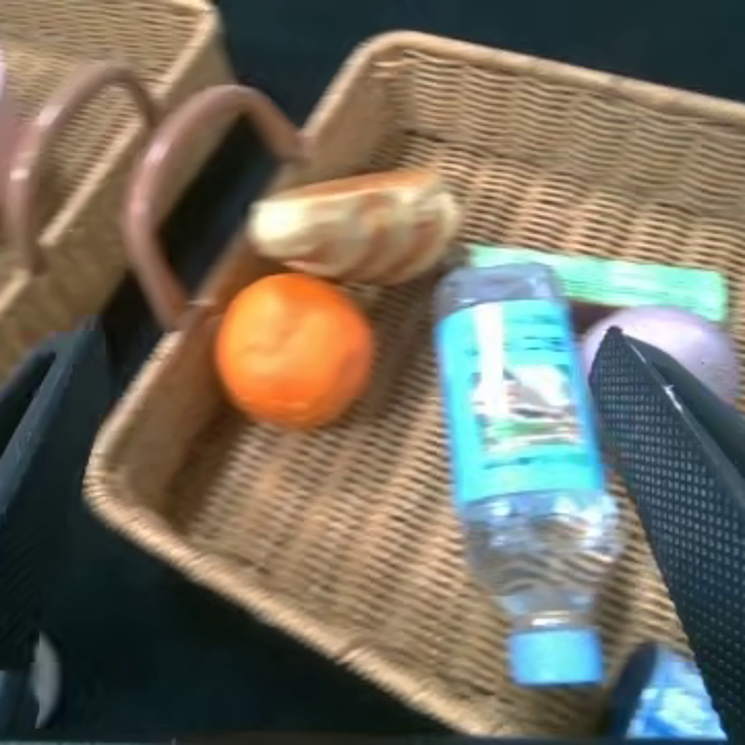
Prompt: What's your best estimate of how long the bottle located at (537, 505) is?
Response: around 17.3 cm

Prompt: How wide does the hand have to open to take the bottle located at (537, 505)?
Response: around 5.8 cm

Prompt: Estimate the distance between the camera and the bottle located at (537, 505).
Response: around 25.5 cm

